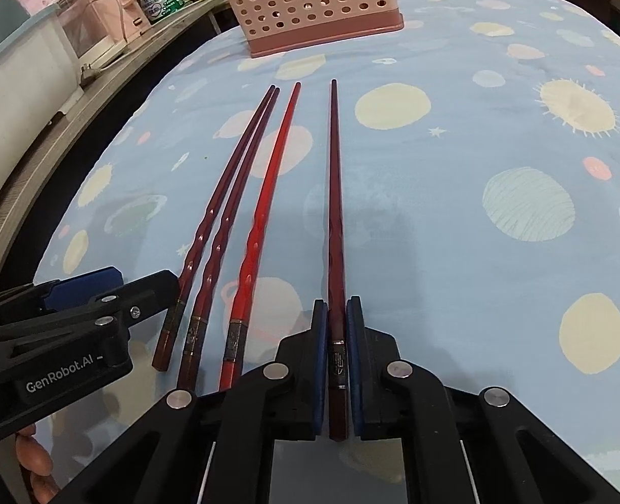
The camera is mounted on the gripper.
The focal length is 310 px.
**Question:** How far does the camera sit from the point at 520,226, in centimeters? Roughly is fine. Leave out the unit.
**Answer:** 12

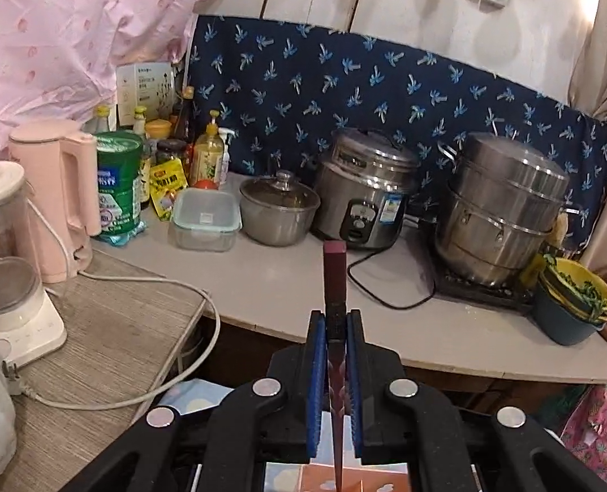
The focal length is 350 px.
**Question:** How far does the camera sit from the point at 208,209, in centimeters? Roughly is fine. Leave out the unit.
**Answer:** 73

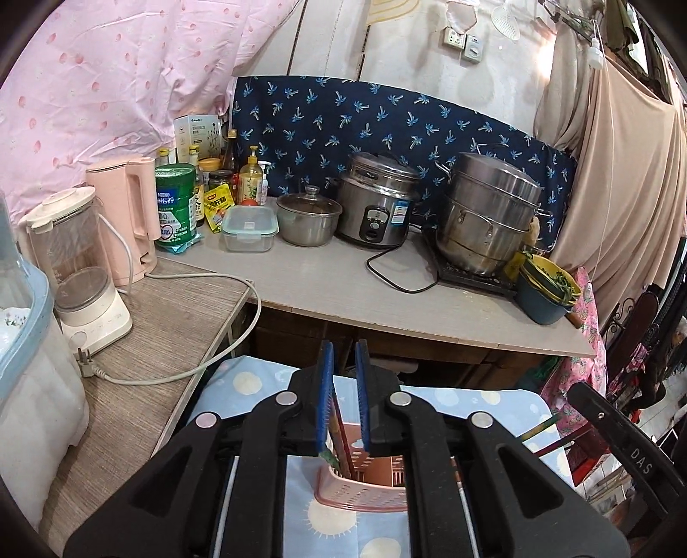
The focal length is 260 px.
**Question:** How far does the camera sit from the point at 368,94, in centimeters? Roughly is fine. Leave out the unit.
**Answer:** 76

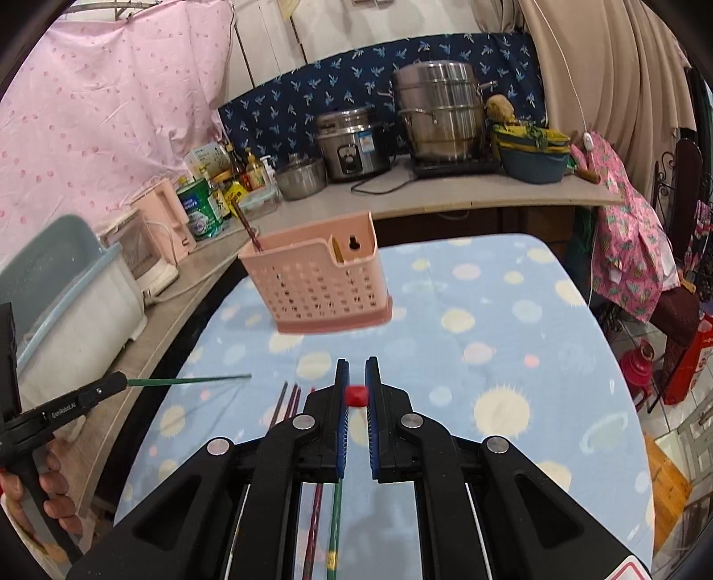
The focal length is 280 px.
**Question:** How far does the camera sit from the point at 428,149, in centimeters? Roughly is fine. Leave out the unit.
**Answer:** 72

